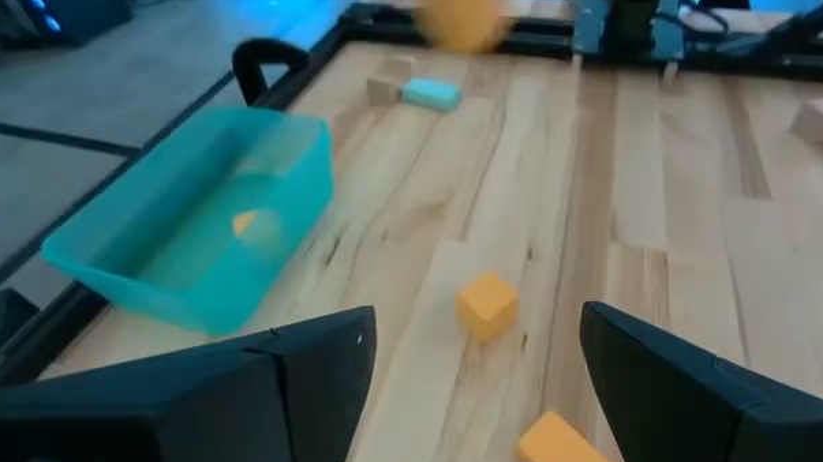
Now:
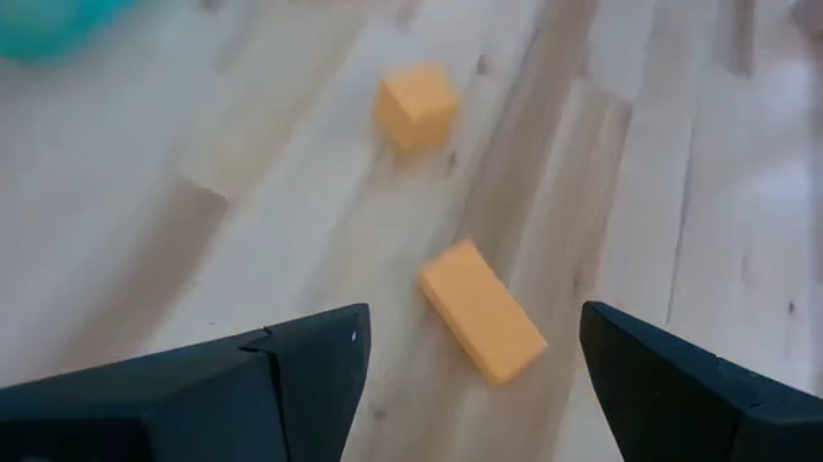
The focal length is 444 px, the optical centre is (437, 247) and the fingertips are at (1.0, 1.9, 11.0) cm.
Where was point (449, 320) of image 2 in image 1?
out of view
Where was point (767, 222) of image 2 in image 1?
out of view
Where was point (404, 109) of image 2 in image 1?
[479, 315]
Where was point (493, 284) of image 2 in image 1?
[582, 445]
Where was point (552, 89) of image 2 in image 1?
[592, 257]
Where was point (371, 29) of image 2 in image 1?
[441, 247]
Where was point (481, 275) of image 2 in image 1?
[568, 440]
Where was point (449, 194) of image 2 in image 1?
[528, 367]
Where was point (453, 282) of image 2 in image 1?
[547, 449]
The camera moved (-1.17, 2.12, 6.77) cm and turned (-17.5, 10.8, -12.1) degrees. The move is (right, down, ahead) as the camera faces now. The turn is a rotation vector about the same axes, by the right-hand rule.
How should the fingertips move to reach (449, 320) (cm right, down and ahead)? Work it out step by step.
Same point in image 1: out of view, so can't triangulate
Depth by eye: about 19.8 cm
Right of the camera = (x - centre x) * depth / focal length = (449 - 437) * 19.8 / 444 = 0.5 cm
Down from the camera = (y - centre y) * depth / focal length = (320 - 247) * 19.8 / 444 = 3.3 cm
From the fingertips = (right, down, depth) - fingertips = (0.5, 3.3, 19.8) - (1.0, 1.9, 11.0) = (-0.5, 1.4, 8.8) cm
Is that point where the fingertips would close? no
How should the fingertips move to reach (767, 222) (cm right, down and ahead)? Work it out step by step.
Same point in image 1: out of view, so can't triangulate
Depth by eye: about 28.0 cm
Right of the camera: about 21.1 cm
Down from the camera: about -1.6 cm
From the fingertips = (right, down, depth) - fingertips = (21.1, -1.6, 28.0) - (1.0, 1.9, 11.0) = (20.1, -3.5, 17.0) cm
Is that point where the fingertips would close? no
